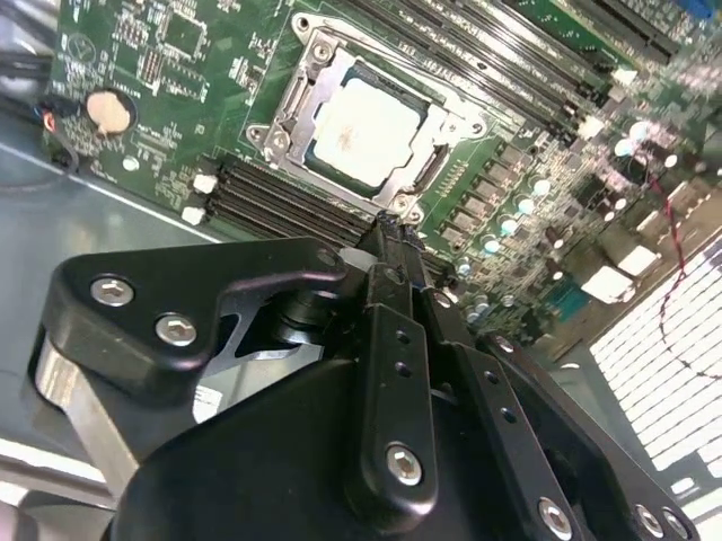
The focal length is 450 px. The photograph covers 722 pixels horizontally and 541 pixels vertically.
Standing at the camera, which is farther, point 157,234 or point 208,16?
point 157,234

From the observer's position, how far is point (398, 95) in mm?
206

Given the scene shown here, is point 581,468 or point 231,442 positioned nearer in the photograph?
point 231,442

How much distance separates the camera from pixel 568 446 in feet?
0.311

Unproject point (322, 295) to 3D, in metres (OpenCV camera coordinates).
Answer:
(-0.009, 0.006, 0.106)

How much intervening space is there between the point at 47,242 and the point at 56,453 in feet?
0.341

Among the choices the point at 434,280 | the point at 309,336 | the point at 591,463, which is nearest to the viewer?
the point at 591,463

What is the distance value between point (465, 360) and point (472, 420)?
0.016 metres

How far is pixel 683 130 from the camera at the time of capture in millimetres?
216

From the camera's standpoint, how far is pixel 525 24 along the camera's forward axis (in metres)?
0.191

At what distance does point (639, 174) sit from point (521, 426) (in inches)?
7.23

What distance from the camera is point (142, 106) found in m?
0.216

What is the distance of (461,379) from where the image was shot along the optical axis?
0.092 metres

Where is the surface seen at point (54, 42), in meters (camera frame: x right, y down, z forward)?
(-0.138, -0.103, 0.201)

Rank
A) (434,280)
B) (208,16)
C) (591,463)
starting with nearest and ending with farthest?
(591,463), (208,16), (434,280)

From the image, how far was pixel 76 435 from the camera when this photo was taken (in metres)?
0.075

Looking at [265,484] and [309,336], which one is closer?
[265,484]

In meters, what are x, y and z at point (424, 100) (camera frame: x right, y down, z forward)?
(0.030, -0.077, 0.206)

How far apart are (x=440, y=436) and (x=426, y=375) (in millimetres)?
11

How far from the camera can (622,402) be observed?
217 mm

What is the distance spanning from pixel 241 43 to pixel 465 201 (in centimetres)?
13.1

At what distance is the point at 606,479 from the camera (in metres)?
0.084

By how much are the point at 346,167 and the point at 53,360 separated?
172 mm
